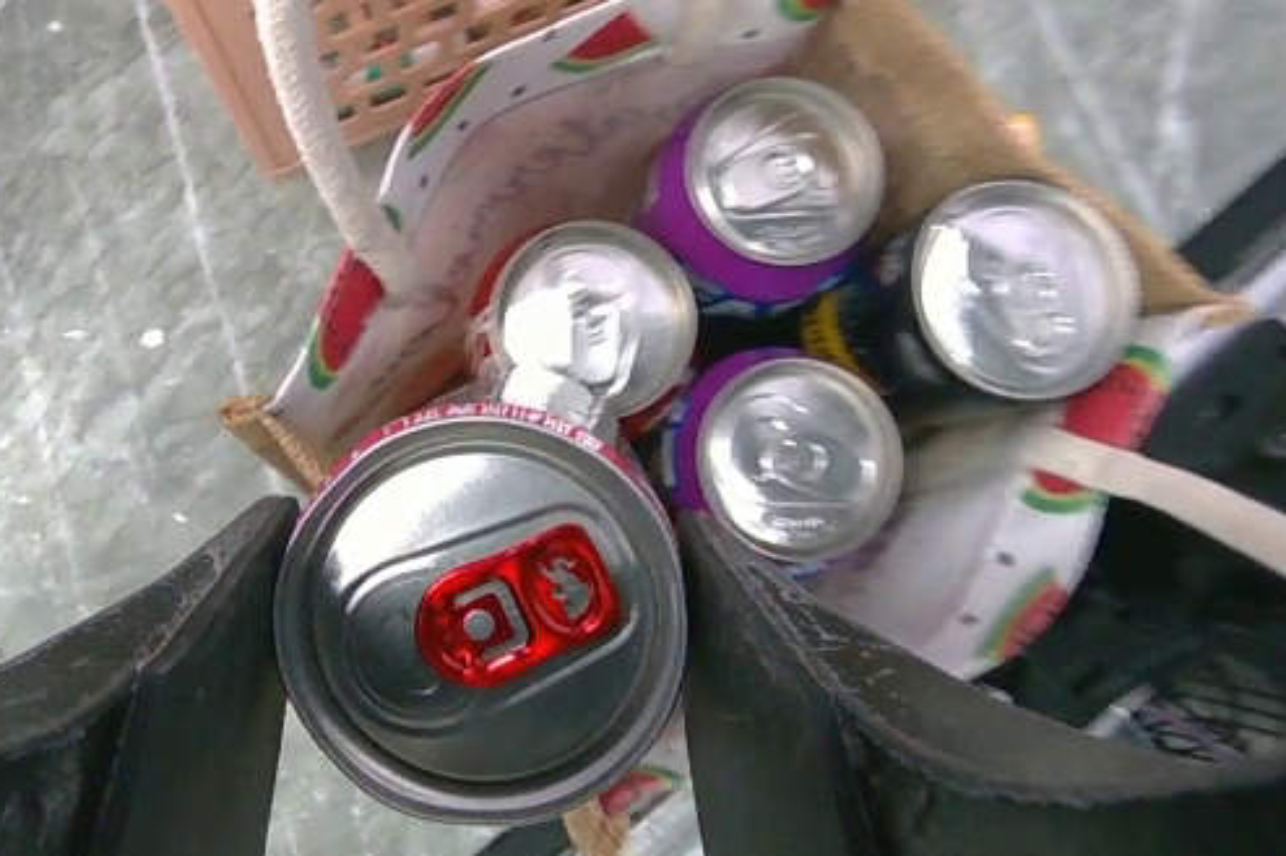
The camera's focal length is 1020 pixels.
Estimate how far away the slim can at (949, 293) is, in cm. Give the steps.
True span ≈ 8.3 cm
Opposite edges: (814, 299), (1139, 285)
Apparent span = √((1139 − 814)² + (299 − 285)²) = 325 px
Depth = focal length × true span ÷ apparent span = 1020 × 8.3 ÷ 325 = 26.0 cm
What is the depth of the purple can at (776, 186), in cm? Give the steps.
True span ≈ 6.4 cm
Opposite edges: (679, 260), (865, 121)
Apparent span = √((865 − 679)² + (260 − 121)²) = 232 px
Depth = focal length × true span ÷ apparent span = 1020 × 6.4 ÷ 232 = 28.1 cm
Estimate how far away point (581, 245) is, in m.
0.274
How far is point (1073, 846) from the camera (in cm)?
4.6
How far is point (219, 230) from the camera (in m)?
0.388
